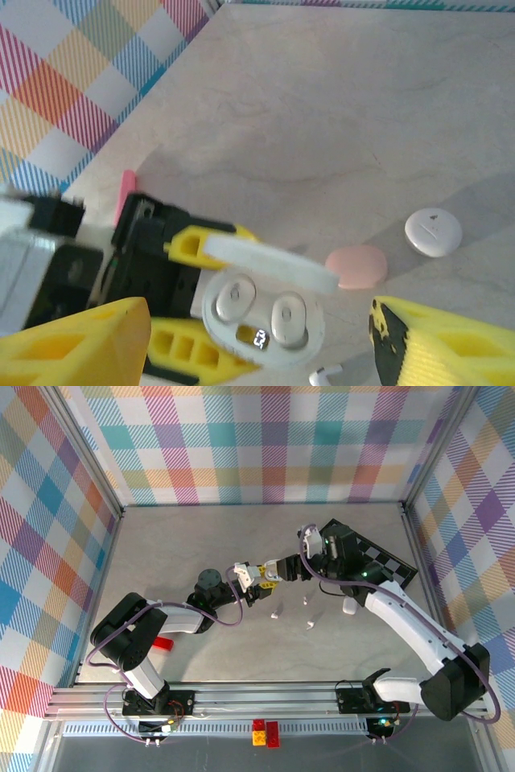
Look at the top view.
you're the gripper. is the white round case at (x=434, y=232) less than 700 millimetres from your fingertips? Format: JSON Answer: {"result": true}
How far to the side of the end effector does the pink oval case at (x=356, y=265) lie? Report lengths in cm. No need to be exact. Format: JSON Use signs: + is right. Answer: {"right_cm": 10}
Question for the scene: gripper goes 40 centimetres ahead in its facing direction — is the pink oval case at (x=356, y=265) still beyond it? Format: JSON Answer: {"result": false}
